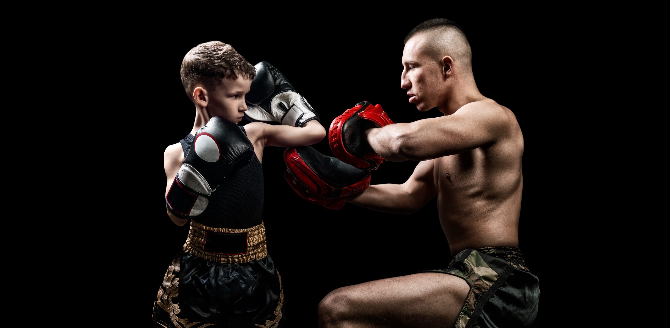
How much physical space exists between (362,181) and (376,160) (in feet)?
0.74

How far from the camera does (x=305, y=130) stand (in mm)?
3189

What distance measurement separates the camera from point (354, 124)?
121 inches

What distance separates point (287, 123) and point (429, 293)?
118cm

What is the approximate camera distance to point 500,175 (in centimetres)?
307

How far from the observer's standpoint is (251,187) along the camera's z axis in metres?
3.05

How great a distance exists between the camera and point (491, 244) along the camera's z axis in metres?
3.06

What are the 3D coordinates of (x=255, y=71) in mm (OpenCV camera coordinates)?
(-420, -488, 3129)

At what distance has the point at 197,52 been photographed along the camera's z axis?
301cm

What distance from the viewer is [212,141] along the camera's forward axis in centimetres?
284

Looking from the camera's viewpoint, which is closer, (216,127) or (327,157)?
(216,127)

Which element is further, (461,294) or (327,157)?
(327,157)

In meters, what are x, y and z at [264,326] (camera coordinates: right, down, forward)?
(-0.36, 0.84, 3.06)

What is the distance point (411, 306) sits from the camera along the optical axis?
2.84m

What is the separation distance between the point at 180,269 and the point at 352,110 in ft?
4.02

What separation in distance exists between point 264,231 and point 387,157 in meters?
0.78

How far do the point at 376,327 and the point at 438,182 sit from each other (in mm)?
928

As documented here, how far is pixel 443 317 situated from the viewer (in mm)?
2871

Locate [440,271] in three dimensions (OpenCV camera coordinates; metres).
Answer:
(0.53, 0.54, 2.99)

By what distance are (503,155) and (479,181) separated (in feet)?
0.61
